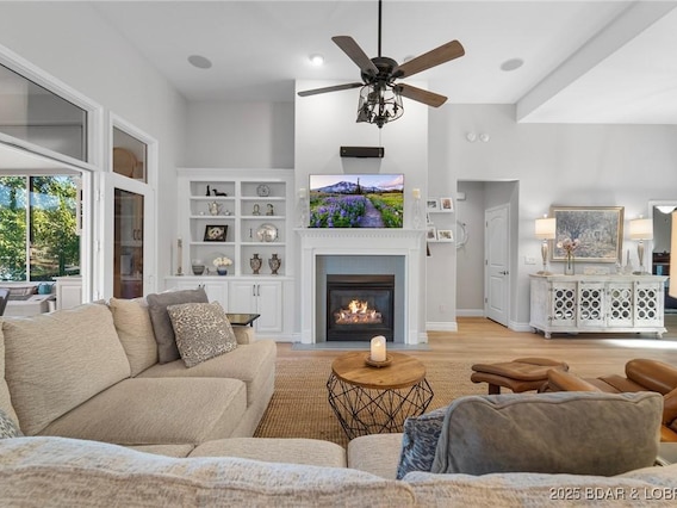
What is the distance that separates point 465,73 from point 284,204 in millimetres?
2945

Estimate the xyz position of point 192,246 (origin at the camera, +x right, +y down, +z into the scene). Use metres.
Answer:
(-2.15, -0.12, 4.75)

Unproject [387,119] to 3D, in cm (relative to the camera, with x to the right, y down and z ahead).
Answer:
(40, -109, 262)

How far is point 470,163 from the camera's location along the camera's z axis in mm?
4964

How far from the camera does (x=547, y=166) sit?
16.2ft

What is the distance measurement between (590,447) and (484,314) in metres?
5.83

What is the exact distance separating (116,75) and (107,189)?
1140 millimetres

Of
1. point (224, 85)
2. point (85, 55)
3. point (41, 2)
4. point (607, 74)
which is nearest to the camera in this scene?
point (41, 2)

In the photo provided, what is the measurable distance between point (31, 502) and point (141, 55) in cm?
445

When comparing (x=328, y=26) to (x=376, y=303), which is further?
(x=376, y=303)

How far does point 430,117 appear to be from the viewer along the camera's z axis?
4.88 metres

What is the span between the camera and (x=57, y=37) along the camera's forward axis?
2498mm

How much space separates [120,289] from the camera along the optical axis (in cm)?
342

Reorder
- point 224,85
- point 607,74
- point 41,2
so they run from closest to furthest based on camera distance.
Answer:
point 41,2
point 607,74
point 224,85

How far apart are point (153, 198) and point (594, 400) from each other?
445 cm

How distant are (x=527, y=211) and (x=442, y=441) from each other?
512cm

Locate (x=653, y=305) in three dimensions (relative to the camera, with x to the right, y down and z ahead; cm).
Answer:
(446, 73, 457)

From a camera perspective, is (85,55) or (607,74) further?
(607,74)

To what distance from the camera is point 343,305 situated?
172 inches

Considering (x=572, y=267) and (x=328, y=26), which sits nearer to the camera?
(x=328, y=26)

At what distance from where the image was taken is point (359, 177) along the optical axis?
4.21 metres

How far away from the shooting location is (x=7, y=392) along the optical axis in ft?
4.23

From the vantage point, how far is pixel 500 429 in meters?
0.67
